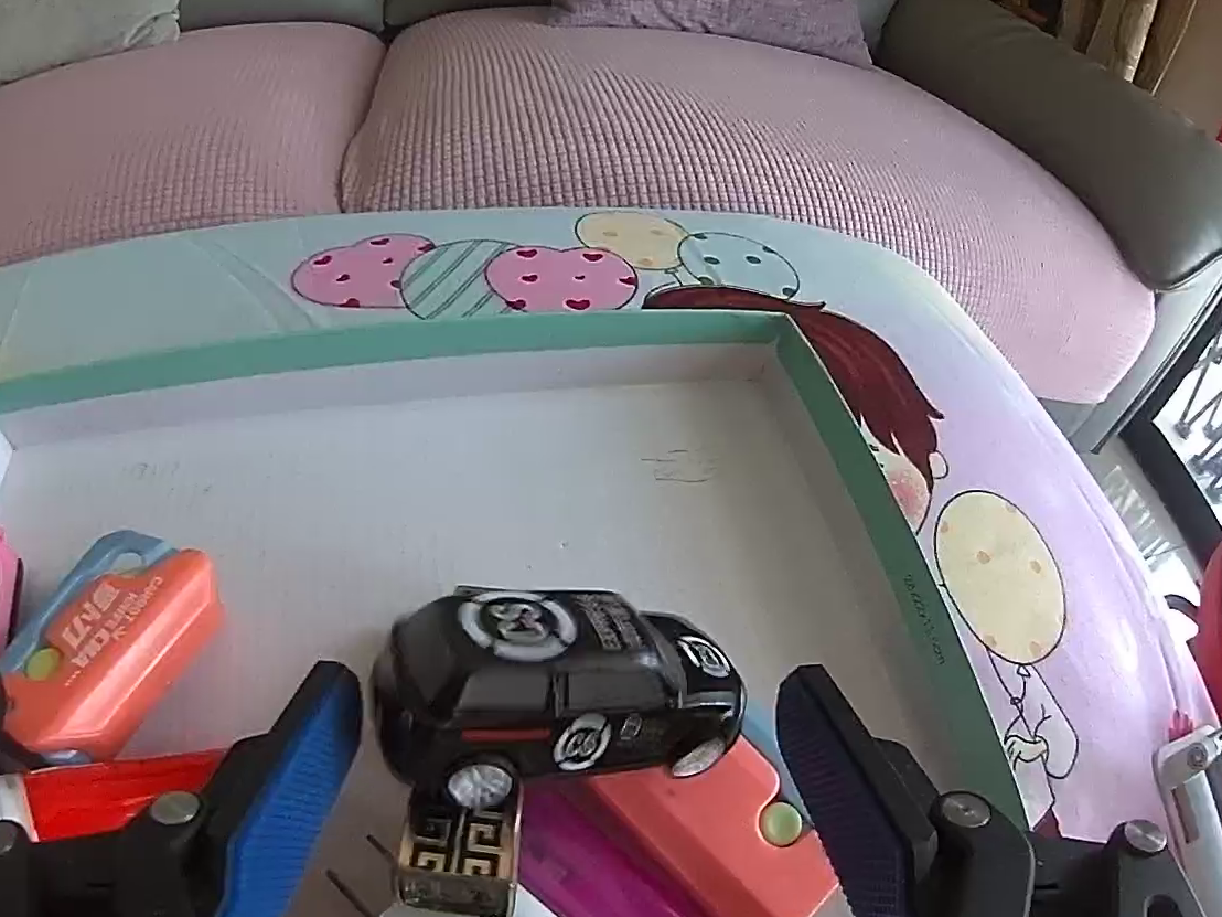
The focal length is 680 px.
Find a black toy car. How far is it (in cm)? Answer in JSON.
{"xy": [497, 689], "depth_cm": 10.4}
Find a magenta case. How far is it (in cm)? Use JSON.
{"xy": [614, 898], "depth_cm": 12.6}
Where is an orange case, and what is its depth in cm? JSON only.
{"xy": [756, 888], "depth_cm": 11.9}
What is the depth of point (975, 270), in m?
0.431
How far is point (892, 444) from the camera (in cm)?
22.5
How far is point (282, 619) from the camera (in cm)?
16.7
